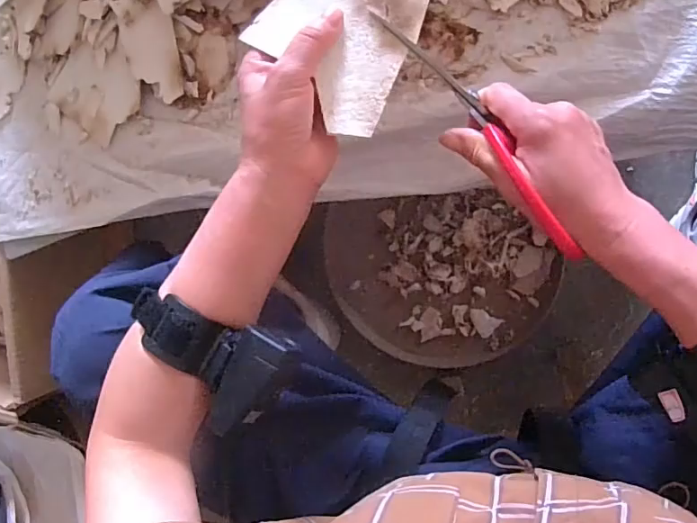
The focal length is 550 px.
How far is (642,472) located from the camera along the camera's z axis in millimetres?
360

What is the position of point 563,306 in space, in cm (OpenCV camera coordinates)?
(28.0, 5.3, 68.3)

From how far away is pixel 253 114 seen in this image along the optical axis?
304 millimetres

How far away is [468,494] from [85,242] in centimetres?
82.9

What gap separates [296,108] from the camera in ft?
0.986

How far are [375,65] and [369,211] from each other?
41.5 cm

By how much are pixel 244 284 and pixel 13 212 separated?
0.391m

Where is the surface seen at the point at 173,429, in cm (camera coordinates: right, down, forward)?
(-10.6, 10.1, 31.2)

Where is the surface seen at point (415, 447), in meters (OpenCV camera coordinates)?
(0.054, 0.146, 0.420)

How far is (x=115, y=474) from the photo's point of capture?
0.944 feet

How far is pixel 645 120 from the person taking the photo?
1.281 ft

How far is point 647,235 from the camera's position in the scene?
0.910 feet

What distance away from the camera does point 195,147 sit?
47.3 centimetres

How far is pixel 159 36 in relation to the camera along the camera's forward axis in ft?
1.428

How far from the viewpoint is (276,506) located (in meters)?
0.381

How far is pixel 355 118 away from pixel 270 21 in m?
0.087

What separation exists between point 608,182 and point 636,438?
0.676 feet

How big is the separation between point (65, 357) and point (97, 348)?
0.093ft
